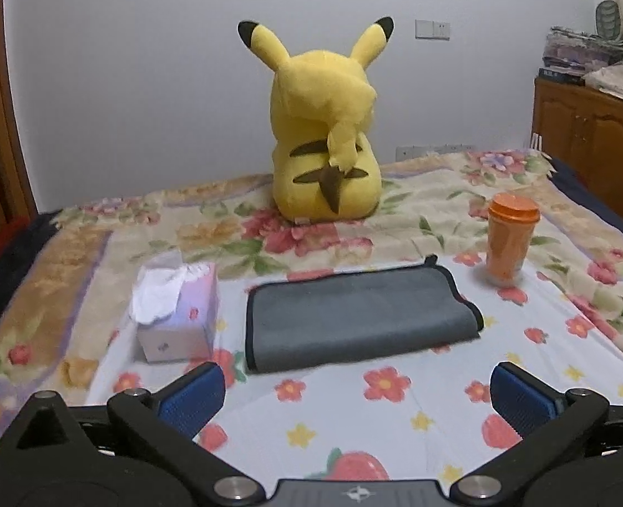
Need to know the nearer one: pixel x=289, y=60 or pixel x=279, y=155.
Answer:
pixel x=289, y=60
Which is closer: pixel x=604, y=226, pixel x=600, y=437?
Answer:
pixel x=600, y=437
Is it pixel x=467, y=181 or pixel x=335, y=200 that's farther from the camera?
Answer:
pixel x=467, y=181
Give me the depth of pixel x=236, y=180. Measure in m. A rough figure will do.
Answer:
1.10
